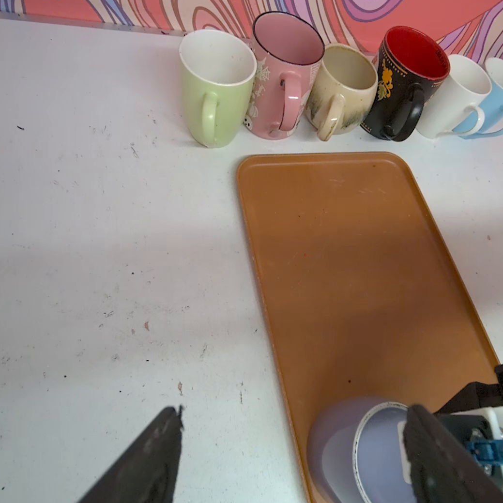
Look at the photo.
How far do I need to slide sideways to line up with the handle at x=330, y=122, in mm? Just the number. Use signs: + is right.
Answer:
52
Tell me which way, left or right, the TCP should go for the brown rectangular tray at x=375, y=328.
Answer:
right
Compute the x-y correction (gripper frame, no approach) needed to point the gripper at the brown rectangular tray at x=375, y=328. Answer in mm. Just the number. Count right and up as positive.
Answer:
99, -162
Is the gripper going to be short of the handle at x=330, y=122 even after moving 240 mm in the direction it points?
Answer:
yes
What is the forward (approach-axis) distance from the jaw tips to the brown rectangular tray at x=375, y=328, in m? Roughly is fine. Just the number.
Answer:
0.23
